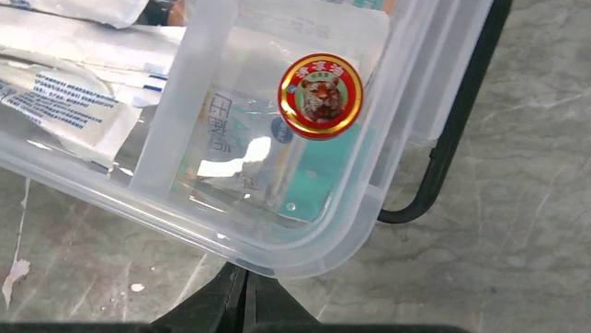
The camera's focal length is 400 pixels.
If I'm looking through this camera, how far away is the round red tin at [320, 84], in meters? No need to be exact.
0.12 meters.
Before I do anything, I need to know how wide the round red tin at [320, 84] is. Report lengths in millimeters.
24 millimeters.
